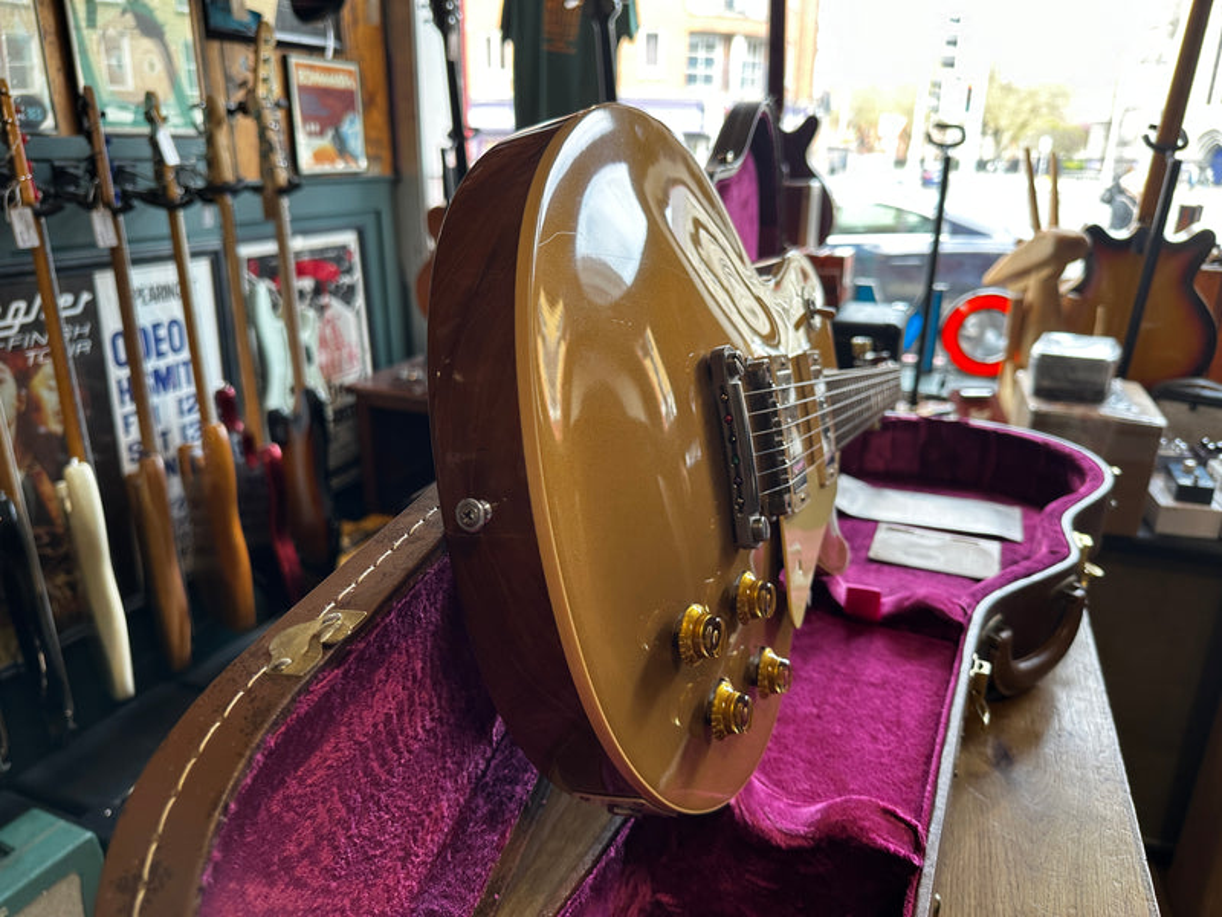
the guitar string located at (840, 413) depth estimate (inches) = 30.3
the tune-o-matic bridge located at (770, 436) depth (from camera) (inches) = 22.2
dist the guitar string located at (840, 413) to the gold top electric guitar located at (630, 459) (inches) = 13.6
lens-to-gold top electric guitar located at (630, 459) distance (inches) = 18.2
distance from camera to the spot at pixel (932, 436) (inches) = 40.5
